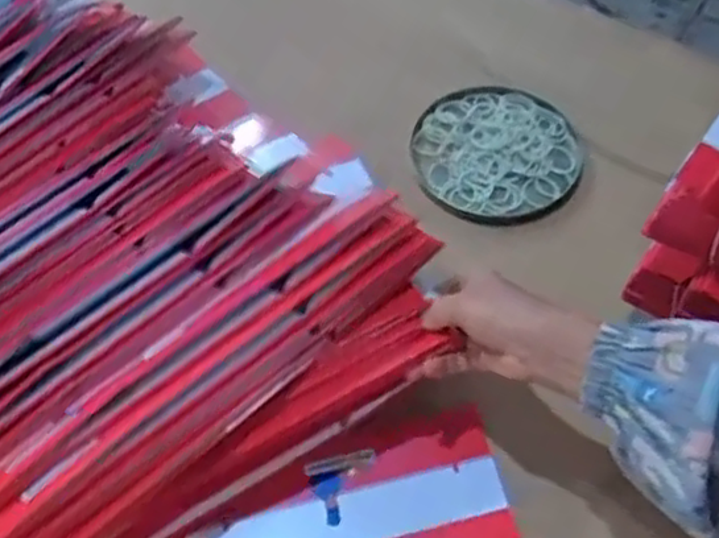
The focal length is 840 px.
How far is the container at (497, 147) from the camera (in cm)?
83.7
